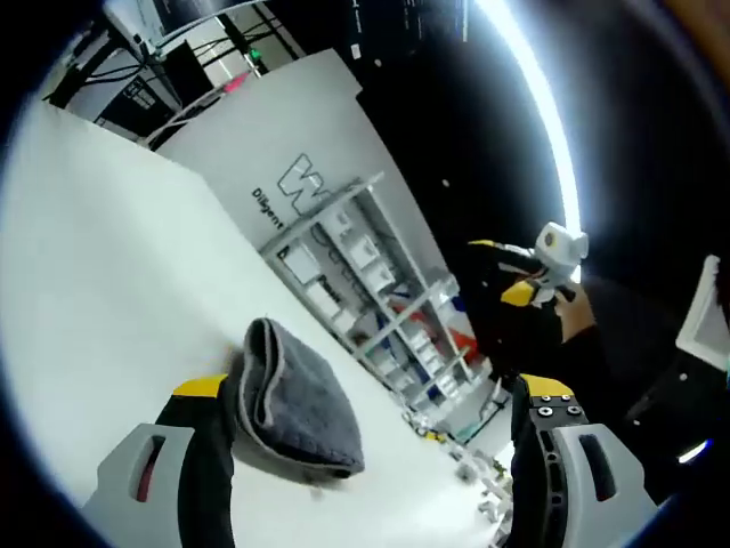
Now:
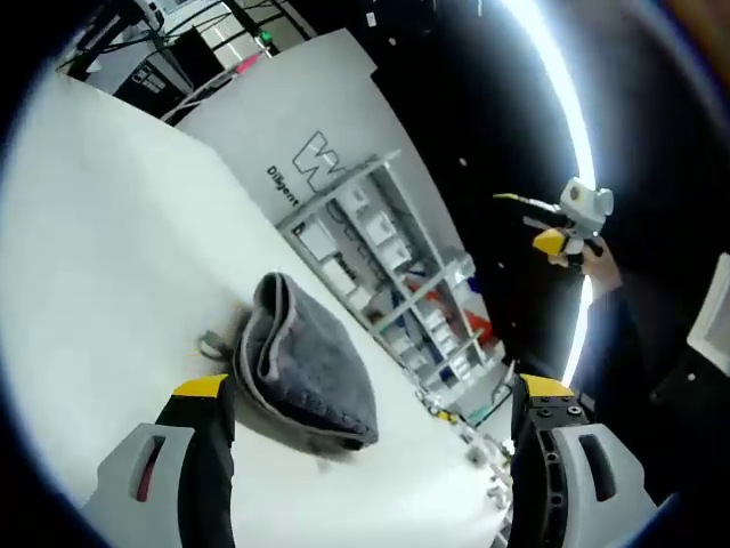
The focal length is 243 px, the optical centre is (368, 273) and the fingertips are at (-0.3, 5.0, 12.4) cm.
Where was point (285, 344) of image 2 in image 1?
[277, 391]
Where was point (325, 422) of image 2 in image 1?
[316, 458]
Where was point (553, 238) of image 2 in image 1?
[523, 290]
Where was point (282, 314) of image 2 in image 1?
[272, 364]
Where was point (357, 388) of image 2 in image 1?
[343, 425]
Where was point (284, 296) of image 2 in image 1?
[273, 345]
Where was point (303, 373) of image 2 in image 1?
[295, 417]
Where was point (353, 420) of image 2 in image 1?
[340, 455]
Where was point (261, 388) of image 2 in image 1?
[260, 433]
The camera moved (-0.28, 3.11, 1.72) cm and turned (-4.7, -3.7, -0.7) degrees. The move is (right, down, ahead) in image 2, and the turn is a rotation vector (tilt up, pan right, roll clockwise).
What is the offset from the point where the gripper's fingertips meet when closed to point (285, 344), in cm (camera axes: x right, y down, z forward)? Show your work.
Same point in image 1: (277, 391)
Lens distortion: too large to triangulate
Depth by eye: about 18.0 cm
Right of the camera: about -6.6 cm
Down from the camera: about 5.7 cm
From the fingertips = (right, down, depth) - fingertips = (-6.6, 5.7, 18.0) - (-0.3, 5.0, 12.4) = (-6.3, 0.7, 5.6) cm
Between the fingers? no
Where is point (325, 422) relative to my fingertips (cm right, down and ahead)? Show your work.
Same point in image 1: (316, 458)
Lens distortion: too large to triangulate
Depth by eye: about 16.5 cm
Right of the camera: about -3.5 cm
Down from the camera: about 11.9 cm
From the fingertips = (right, down, depth) - fingertips = (-3.5, 11.9, 16.5) - (-0.3, 5.0, 12.4) = (-3.2, 6.9, 4.1) cm
Between the fingers? no
